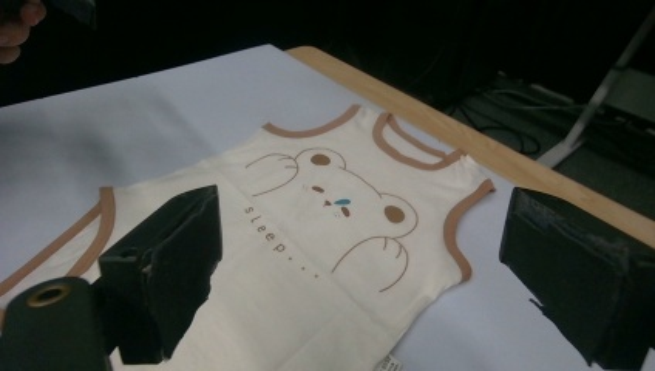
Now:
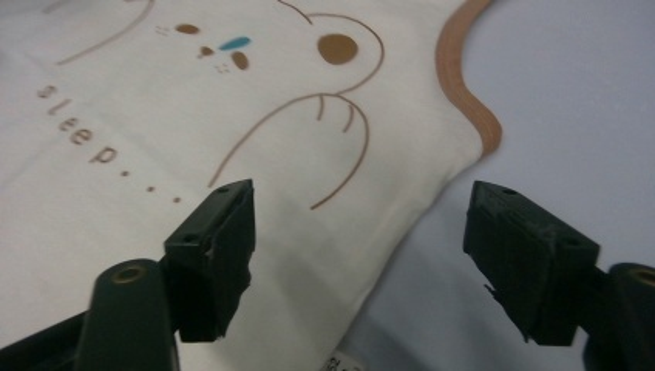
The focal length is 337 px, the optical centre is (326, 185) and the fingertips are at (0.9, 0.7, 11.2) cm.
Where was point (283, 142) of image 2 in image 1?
[366, 258]
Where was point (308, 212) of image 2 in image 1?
[378, 293]
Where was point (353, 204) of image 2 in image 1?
[399, 293]
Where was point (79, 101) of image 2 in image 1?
[266, 217]
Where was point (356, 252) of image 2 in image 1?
[400, 313]
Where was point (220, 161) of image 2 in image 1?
[336, 261]
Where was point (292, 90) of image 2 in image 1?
[371, 232]
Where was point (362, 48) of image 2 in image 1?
[407, 216]
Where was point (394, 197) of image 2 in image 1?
[418, 292]
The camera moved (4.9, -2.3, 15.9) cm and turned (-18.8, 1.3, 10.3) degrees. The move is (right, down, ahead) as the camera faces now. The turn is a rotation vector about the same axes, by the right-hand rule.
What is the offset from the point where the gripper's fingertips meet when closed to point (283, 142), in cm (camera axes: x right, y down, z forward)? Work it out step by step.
Same point in image 1: (366, 258)
Lens distortion: small
With the camera's turn undone = (366, 258) rotated by (18.8, -1.3, -10.3) degrees = (360, 139)
Parallax in x = 360 - 283 = 77 px
Pixels from centre = 360 - 326 = 34 px
Depth = (focal length × move right - pixels from centre × move ahead) / parallax = (337 × 4.9 - 34 × 15.9) / 77 = (1651.3 - 540.6) / 77 = 1110.7 / 77 = 14.4 cm
Right of the camera = (x - centre x) × depth / focal length = (283 - 326) × 14.4 / 337 = -1.8 cm
Down from the camera = (y - centre y) × depth / focal length = (142 - 185) × 14.4 / 337 = -1.8 cm
From the fingertips = (right, down, depth) - fingertips = (-1.8, -1.8, 14.4) - (0.9, 0.7, 11.2) = (-2.7, -2.5, 3.2) cm
If I closed now, would that point be between the fingertips? no
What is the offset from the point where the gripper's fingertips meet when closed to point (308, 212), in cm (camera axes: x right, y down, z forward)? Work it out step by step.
Same point in image 1: (378, 293)
Lens distortion: small
With the camera's turn undone = (378, 293) rotated by (18.8, -1.3, -10.3) degrees = (376, 170)
Parallax in x = 376 - 308 = 68 px
Pixels from centre = 376 - 326 = 50 px
Depth = (focal length × move right - pixels from centre × move ahead) / parallax = (337 × 4.9 - 50 × 15.9) / 68 = (1651.3 - 795) / 68 = 856.3 / 68 = 12.6 cm
Right of the camera = (x - centre x) × depth / focal length = (308 - 326) × 12.6 / 337 = -0.7 cm
Down from the camera = (y - centre y) × depth / focal length = (212 - 185) × 12.6 / 337 = 1.0 cm
From the fingertips = (right, down, depth) - fingertips = (-0.7, 1.0, 12.6) - (0.9, 0.7, 11.2) = (-1.6, 0.3, 1.4) cm
If I closed now, would that point be between the fingertips? maybe
